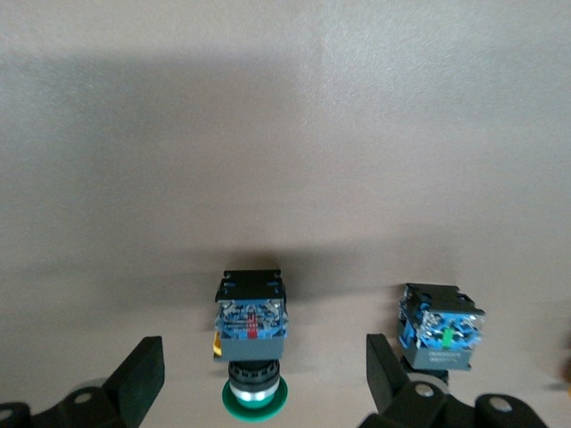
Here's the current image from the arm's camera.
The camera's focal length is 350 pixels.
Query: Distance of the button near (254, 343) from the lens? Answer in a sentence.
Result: I'd say 176 mm.
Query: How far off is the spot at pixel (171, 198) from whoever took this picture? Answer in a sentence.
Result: It's 177 mm away.
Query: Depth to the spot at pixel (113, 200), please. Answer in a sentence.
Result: The depth is 175 mm.
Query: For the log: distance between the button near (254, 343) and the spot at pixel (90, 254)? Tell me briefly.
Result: Best guess: 101 mm.
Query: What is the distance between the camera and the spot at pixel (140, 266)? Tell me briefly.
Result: Looks like 190 mm.
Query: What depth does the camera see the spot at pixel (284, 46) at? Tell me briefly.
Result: Around 154 mm.
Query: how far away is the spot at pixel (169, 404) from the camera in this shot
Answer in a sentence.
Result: I'd say 228 mm.
